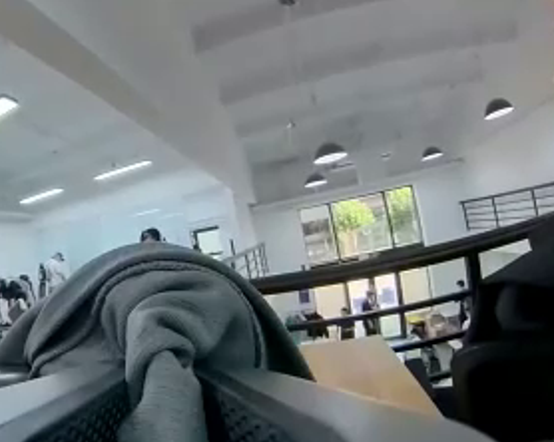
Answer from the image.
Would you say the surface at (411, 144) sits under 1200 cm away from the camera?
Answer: Yes.
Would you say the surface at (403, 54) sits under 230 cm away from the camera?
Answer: No.
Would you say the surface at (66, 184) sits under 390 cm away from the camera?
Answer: No.
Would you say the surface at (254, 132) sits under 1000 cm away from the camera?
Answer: Yes.
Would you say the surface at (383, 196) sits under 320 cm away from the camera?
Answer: No.
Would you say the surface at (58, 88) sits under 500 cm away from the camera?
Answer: Yes.
